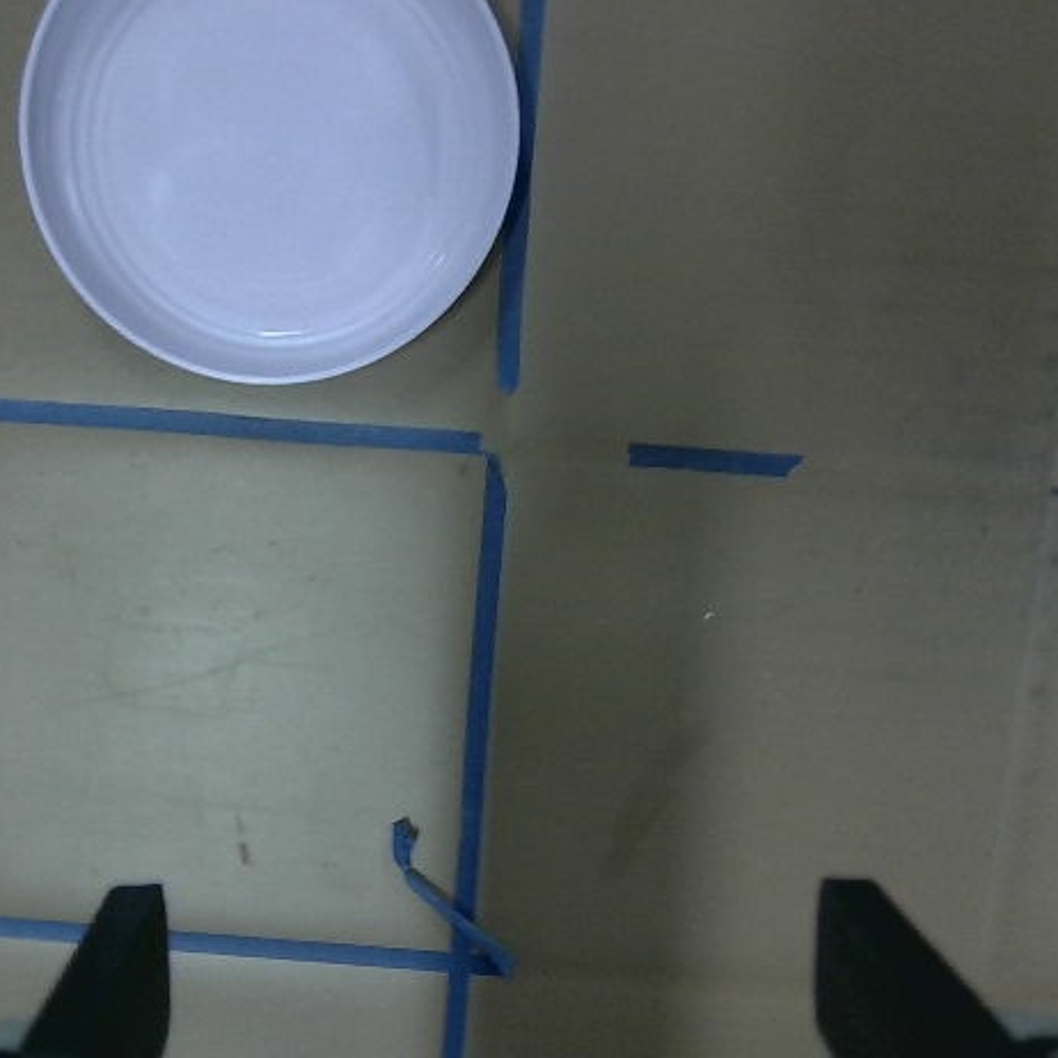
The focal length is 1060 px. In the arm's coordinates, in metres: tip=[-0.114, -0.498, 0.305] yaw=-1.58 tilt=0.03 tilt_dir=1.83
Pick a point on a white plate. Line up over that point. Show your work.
White plate: at (269, 166)
Spot straight below the gripper: (463, 563)
Error right in the picture ~ -0.081 m
Error up in the picture ~ 0.170 m
Picture right, in the arm's axes = (cos(yaw), sin(yaw)) = (cos(-1.58), sin(-1.58)) = (-0.009, -1.000)
Picture up, in the arm's axes = (-sin(yaw), cos(yaw)) = (1.000, -0.009)
Move = error right * picture right + error up * picture up = -0.081 * (-0.009, -1.000) + 0.170 * (1.000, -0.009) = (0.171, 0.079) m
Target = tip + move = (-0.114, -0.498) + (0.171, 0.079) = (0.057, -0.419) m
Distance to move = sqrt(0.171**2 + 0.079**2) = 0.188 m
Lined up to begin with (within 0.02 m)? 0.188 >= 0.02, so no
